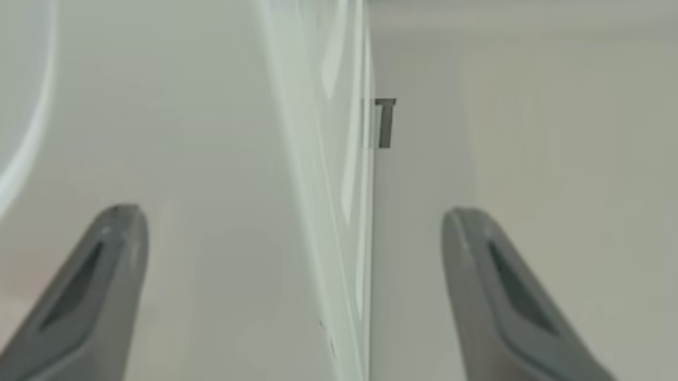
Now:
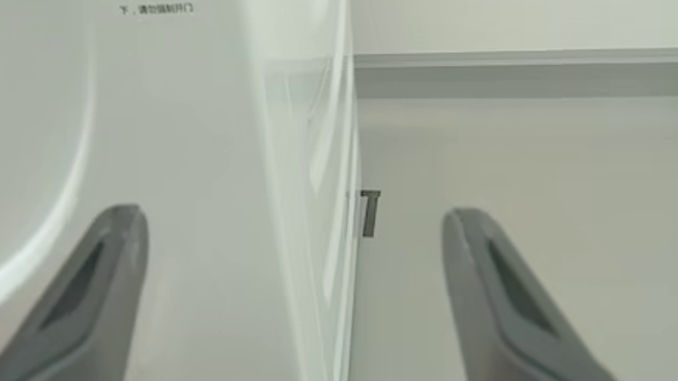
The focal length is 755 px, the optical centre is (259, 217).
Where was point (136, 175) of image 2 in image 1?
[121, 82]
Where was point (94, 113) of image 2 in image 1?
[58, 14]
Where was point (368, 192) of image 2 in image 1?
[383, 100]
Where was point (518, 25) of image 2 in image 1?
out of view
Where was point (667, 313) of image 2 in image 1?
out of view
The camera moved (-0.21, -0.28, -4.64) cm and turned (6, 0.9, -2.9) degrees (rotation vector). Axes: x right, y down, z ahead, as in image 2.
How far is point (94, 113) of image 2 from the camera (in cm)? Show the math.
In image 1: (58, 14)
Lens distortion: small
Without the rotation = (58, 14) rotated by (-6, -0.9, 2.9) degrees = (58, 86)
Parallax in x = 58 - 94 = -36 px
Pixels from centre = 58 - 259 = -201 px
Depth = (focal length * move right - pixels from centre * move ahead) / parallax = (755 * (-0.21) - (-201) * (-4.64)) / (-36) = (-158.55 - 932.64) / (-36) = -1091.19 / (-36) = 30.3 cm
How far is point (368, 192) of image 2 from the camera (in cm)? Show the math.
In image 1: (383, 100)
Lens distortion: small
Without the rotation = (383, 100) rotated by (-6, -0.9, 2.9) degrees = (373, 186)
Parallax in y = 186 - 192 = -6 px, too small to triangulate
Depth: about 87.7 cm
